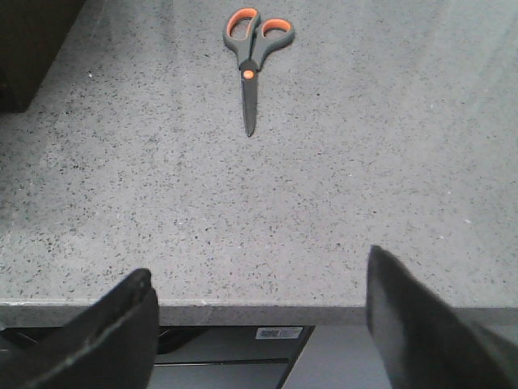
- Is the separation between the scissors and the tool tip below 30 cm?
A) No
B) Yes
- A) No
